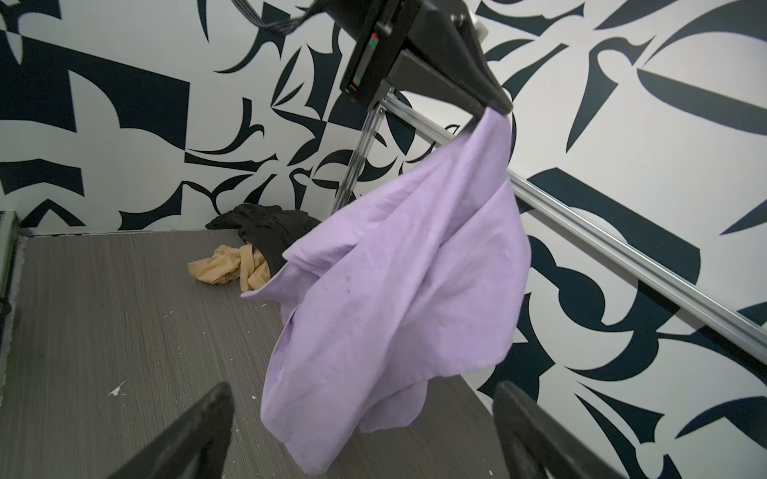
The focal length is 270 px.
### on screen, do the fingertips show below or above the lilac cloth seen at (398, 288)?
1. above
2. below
2

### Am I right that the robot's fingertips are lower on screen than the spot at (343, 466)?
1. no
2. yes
1

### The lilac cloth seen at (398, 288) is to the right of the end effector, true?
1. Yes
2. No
1

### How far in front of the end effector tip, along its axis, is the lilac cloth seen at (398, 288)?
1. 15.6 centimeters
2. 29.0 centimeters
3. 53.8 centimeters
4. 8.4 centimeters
4

